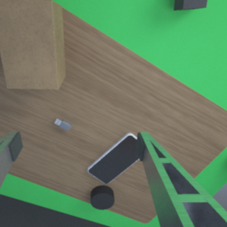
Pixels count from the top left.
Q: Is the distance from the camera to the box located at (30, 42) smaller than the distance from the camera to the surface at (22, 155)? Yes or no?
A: Yes
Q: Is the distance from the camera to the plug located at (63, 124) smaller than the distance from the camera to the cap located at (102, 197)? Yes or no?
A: Yes
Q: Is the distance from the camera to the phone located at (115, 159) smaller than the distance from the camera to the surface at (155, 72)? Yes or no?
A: No
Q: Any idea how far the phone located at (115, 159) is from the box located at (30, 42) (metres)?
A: Approximately 0.30 metres
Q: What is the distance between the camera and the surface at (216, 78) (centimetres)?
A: Approximately 38 centimetres
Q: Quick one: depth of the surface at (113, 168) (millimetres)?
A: Approximately 447 millimetres
